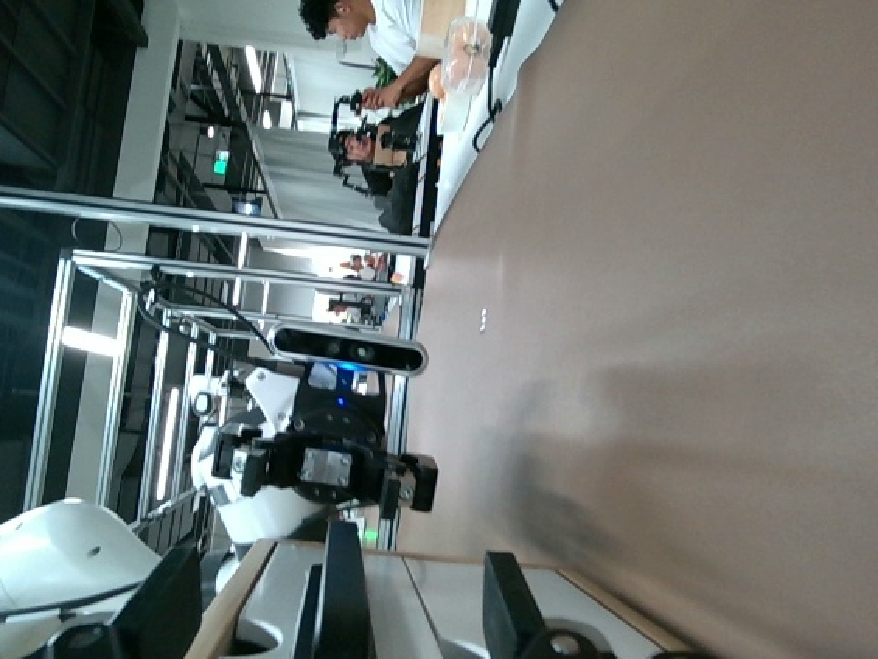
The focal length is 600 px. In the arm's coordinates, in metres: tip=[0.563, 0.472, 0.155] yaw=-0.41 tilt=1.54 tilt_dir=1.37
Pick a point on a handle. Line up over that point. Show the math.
Handle: pixel (345, 616)
Going straight down, the gripper lands at: (345, 572)
Gap right in the picture ≈ 0.001 m
Gap up in the picture ≈ -0.017 m
Picture right, in the arm's axes = (cos(yaw), sin(yaw)) = (cos(-0.41), sin(-0.41)) = (0.917, -0.399)
Picture up, in the arm's axes = (-sin(yaw), cos(yaw)) = (0.399, 0.917)
Move = gap right × picture right + gap up × picture up = 0.001 × (0.917, -0.399) + (-0.017) × (0.399, 0.917) = (-0.006, -0.016) m
Goal = tip + move = (0.563, 0.472) + (-0.006, -0.016) = (0.557, 0.456) m
Distance to move = √((-0.006)² + (-0.016)²) = 0.017 m
Already lined up (within 0.02 m)? 0.017 < 0.02, so yes
